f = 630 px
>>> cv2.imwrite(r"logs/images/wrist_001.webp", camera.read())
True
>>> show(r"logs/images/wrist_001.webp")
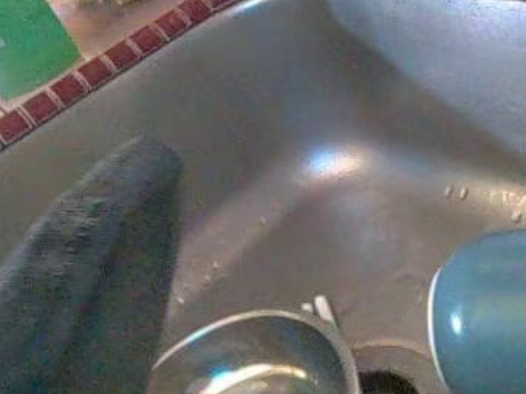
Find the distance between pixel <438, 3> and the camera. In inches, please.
That's 11.3 in.
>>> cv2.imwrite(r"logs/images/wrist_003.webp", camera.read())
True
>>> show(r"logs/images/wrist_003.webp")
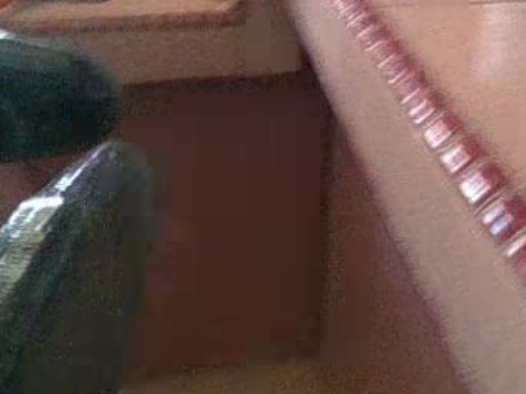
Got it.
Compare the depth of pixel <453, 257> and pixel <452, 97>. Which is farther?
Pixel <452, 97>, by depth.
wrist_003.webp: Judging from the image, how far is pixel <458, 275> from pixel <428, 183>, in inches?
I'd say 1.7 in.
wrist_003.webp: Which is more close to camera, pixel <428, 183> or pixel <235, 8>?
Pixel <428, 183> is in front.
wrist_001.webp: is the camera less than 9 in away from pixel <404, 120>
No
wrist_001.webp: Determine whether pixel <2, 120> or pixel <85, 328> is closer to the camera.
Pixel <85, 328>.
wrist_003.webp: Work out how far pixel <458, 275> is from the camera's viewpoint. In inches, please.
I'd estimate 9.3 in.
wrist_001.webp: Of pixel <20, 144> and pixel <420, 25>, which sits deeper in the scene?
I'd go with pixel <20, 144>.
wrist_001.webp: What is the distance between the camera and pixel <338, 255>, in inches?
About 15.8 in from the camera.
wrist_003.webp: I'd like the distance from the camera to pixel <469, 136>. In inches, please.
Pixel <469, 136> sits about 10.2 in away.
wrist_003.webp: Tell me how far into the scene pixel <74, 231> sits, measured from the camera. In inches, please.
It's roughly 2.9 in from the lens.
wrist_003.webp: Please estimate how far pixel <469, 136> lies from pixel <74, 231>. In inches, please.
Approximately 8.5 in.
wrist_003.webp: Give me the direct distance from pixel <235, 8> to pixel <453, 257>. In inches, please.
Estimated: 18.9 in.
